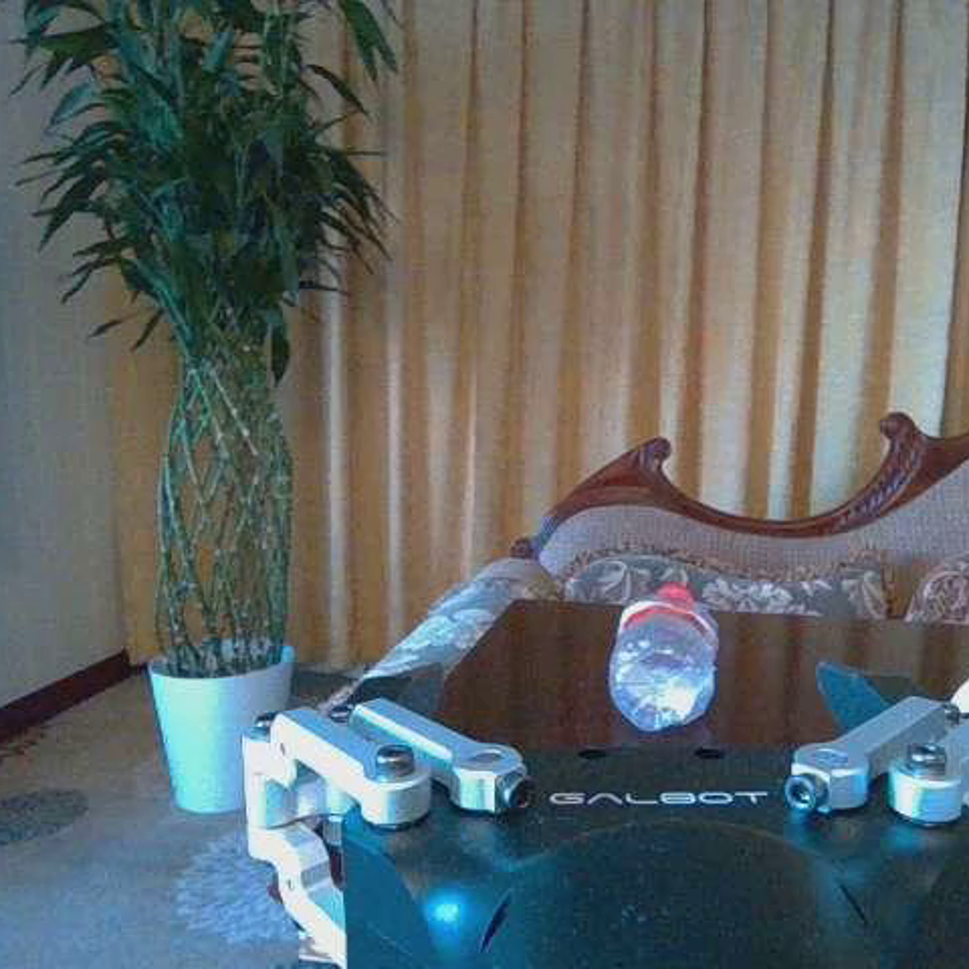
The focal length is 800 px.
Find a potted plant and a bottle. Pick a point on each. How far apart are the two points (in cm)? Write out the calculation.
Potted plant: pixel (188, 132), depth ≈ 166.2 cm
Bottle: pixel (667, 636), depth ≈ 48.7 cm
Offset in the image plane ≈ 123.3 cm
Depth offset = 166.2 − 48.7 = 117.5 cm
Straight-line distance = √(offset in the image plane² + depth offset²) = √(123.3² + 117.5²) = 170.3 cm
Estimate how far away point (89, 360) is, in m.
2.505
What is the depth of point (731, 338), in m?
2.381
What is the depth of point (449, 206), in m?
2.430
